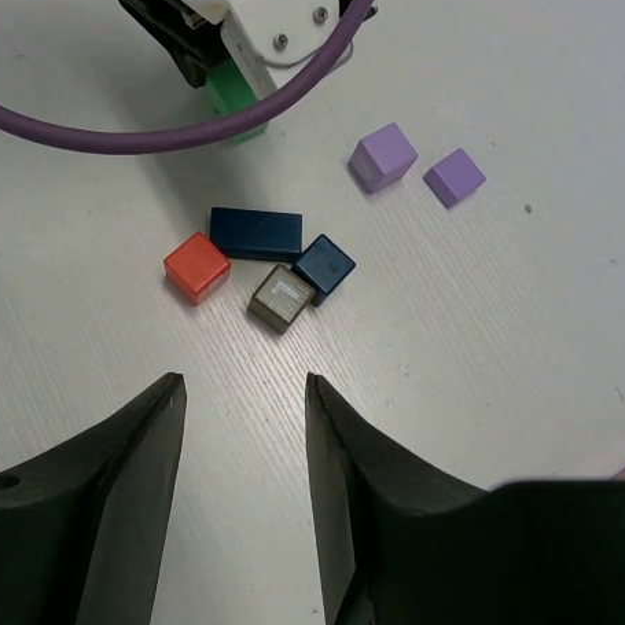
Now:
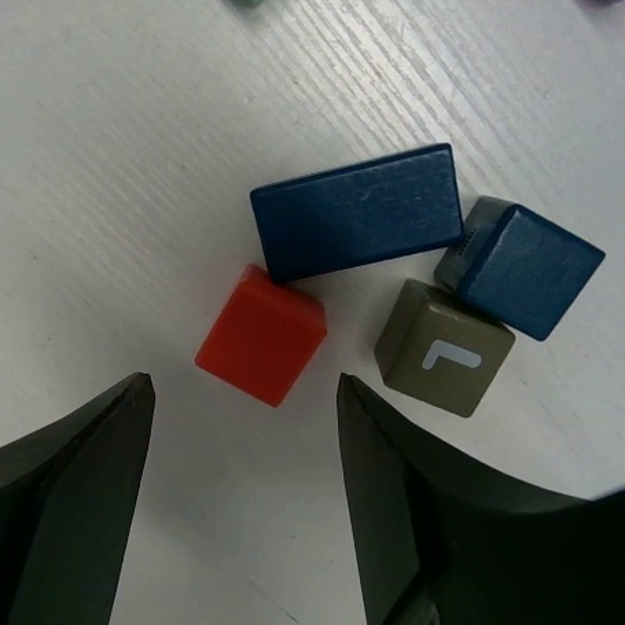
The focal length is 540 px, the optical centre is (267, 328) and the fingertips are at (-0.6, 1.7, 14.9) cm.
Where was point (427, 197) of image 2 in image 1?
[289, 232]
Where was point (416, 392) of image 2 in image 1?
[266, 301]
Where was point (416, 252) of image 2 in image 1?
[279, 254]
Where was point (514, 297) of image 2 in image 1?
[317, 273]
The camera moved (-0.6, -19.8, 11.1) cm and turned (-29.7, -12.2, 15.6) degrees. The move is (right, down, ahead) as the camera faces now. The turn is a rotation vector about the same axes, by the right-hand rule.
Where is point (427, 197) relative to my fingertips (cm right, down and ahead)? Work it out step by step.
Match in image 1: (289, 232)
Lens distortion: small
With the camera's turn undone = (289, 232) rotated by (29.7, 12.2, -15.6) degrees = (349, -151)
Shift in y = -151 - 197 = -348 px
Pixels from centre = -151 - 328 = -479 px
Depth = (focal length × move down - pixels from centre × move ahead) / shift = (540 × (-19.8) - (-479) × 11.1) / (-348) = (-10692 - (-5316.9)) / (-348) = -5375.1 / (-348) = 15.4 cm
Right of the camera = (x - centre x) × depth / focal length = (427 - 267) × 15.4 / 540 = 4.6 cm
Down from the camera = (y - centre y) × depth / focal length = (197 - 328) × 15.4 / 540 = -3.7 cm
From the fingertips = (right, down, depth) - fingertips = (4.6, -3.7, 15.4) - (-0.6, 1.7, 14.9) = (5.2, -5.4, 0.5) cm
Between the fingers? no
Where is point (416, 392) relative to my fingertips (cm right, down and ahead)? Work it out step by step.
Match in image 1: (266, 301)
Lens distortion: small
With the camera's turn undone = (266, 301) rotated by (29.7, 12.2, -15.6) degrees = (342, -35)
Shift in y = -35 - 392 = -427 px
Pixels from centre = -35 - 328 = -363 px
Depth = (focal length × move down - pixels from centre × move ahead) / shift = (540 × (-19.8) - (-363) × 11.1) / (-427) = (-10692 - (-4029.3)) / (-427) = -6662.7 / (-427) = 15.6 cm
Right of the camera = (x - centre x) × depth / focal length = (416 - 267) × 15.6 / 540 = 4.3 cm
Down from the camera = (y - centre y) × depth / focal length = (392 - 328) × 15.6 / 540 = 1.8 cm
From the fingertips = (right, down, depth) - fingertips = (4.3, 1.8, 15.6) - (-0.6, 1.7, 14.9) = (4.9, 0.1, 0.7) cm
Between the fingers? maybe
